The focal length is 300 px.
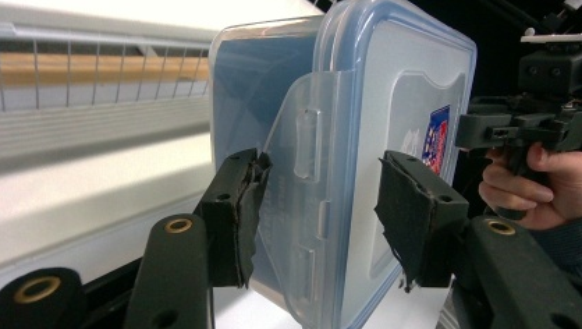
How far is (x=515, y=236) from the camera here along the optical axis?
0.200 feet

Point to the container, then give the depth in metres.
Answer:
(387, 102), 0.119 metres

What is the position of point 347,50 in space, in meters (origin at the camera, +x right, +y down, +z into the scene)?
(0.016, -0.032, 0.086)

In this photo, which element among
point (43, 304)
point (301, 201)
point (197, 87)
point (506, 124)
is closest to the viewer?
point (43, 304)

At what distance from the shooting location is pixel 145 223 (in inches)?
11.54

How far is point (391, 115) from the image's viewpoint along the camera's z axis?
129mm

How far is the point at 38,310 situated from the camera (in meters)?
0.050

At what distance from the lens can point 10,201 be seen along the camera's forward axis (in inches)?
9.43

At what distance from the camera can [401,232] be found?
0.279 ft

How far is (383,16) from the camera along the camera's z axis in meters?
0.095

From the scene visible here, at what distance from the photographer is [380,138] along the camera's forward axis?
11.9 centimetres

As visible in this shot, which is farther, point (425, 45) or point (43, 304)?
point (425, 45)

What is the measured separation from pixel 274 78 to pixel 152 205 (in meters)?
0.238

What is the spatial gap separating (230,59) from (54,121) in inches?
10.94

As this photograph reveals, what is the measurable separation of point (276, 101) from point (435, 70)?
0.380 feet

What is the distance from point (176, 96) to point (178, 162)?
0.415 feet

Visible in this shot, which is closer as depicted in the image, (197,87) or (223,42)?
(223,42)

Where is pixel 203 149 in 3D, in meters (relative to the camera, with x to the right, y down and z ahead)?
(-0.109, -0.018, 0.380)
